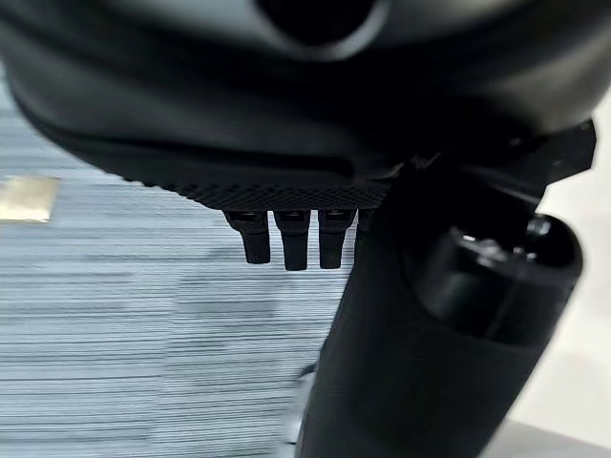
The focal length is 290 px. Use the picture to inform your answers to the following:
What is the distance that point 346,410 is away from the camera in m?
0.078

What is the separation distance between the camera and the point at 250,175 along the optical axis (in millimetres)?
67

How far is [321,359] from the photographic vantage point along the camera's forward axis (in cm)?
9.2

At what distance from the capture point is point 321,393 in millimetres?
88

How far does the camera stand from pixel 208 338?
669 mm

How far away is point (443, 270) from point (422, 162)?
2.4 centimetres

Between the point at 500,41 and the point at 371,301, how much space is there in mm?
57

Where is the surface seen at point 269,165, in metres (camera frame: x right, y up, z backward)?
(-0.011, 0.017, -0.065)

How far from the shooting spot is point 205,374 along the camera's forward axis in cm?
65.6

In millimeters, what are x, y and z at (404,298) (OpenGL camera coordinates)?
(19, -13, -66)

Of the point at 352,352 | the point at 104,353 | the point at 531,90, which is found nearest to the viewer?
the point at 531,90

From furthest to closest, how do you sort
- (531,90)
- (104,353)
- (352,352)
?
(104,353)
(352,352)
(531,90)

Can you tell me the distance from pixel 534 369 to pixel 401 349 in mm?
29

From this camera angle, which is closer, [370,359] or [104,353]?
[370,359]

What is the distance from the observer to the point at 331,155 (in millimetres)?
63

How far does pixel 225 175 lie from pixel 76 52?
31 mm

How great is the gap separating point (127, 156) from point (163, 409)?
760mm

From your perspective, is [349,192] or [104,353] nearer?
[349,192]

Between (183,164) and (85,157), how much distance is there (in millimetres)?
21

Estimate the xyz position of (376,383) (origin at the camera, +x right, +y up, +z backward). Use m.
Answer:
(0.014, -0.036, -0.072)

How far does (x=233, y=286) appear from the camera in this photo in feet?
2.265

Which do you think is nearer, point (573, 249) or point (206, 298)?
point (573, 249)

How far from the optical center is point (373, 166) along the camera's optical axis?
6.8 cm
